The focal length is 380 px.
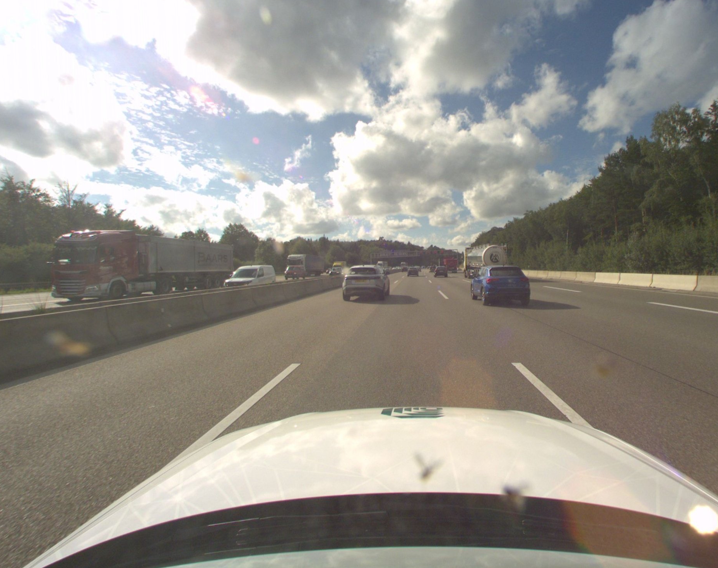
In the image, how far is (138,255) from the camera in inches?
941

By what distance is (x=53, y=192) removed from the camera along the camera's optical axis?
209 ft

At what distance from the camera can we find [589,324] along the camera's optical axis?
29.3ft

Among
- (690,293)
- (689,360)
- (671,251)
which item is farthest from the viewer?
(671,251)

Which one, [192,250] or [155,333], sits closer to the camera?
[155,333]

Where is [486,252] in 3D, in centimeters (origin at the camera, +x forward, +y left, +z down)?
(3316, -1185, -284)

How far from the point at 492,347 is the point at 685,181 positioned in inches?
2284

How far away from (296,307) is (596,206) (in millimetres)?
63645

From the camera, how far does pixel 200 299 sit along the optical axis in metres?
12.0

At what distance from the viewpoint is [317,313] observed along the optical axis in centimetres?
1291

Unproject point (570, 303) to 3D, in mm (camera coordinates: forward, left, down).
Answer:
(13789, -8347, 760)

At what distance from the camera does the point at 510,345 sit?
22.6ft

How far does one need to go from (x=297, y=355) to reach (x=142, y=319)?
15.8ft

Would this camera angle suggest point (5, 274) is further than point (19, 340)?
Yes

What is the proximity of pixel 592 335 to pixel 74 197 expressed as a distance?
257 feet

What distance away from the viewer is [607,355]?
5.80 m

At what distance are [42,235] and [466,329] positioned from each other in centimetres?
6895

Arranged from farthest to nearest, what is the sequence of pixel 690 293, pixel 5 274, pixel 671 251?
pixel 671 251, pixel 5 274, pixel 690 293

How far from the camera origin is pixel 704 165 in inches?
1631

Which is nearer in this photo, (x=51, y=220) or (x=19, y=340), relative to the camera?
(x=19, y=340)

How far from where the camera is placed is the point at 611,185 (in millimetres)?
56956

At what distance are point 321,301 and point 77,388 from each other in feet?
40.9

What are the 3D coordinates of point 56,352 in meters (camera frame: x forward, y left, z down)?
(7.29, 5.12, 1.14)
